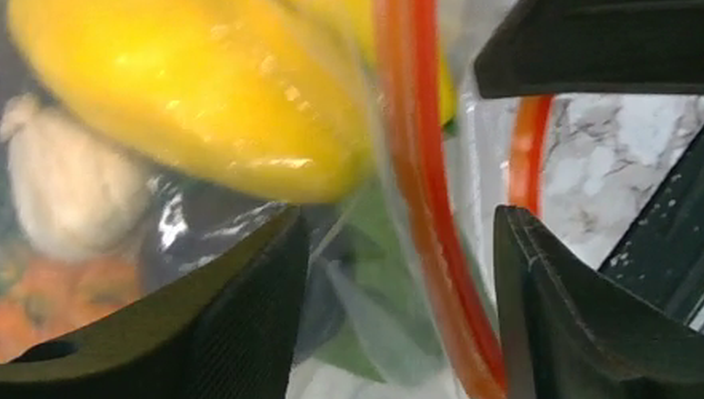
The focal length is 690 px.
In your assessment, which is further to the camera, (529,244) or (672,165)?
(672,165)

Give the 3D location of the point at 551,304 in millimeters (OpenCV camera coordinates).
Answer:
(27, 14, 91)

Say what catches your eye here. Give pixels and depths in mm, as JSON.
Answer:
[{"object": "yellow banana", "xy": [182, 47], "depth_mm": 216}]

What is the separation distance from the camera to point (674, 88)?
0.554 feet

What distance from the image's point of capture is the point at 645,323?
0.083 metres

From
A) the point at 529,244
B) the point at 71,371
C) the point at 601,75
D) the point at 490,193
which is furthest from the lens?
the point at 490,193

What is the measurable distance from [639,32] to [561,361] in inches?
4.72

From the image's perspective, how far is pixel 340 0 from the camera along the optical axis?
213 mm

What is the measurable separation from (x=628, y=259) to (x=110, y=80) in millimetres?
274

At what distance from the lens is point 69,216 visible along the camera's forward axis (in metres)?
0.244

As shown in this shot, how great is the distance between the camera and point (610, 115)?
1.144ft

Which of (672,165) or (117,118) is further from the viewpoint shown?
(672,165)

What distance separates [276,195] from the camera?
22.7 cm

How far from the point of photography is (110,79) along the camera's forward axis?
0.219m

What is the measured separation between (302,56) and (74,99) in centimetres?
7.5

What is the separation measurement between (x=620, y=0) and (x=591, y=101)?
0.612 feet

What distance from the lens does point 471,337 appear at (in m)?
0.180

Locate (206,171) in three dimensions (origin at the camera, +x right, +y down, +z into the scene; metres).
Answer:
(-0.045, -0.009, 0.225)
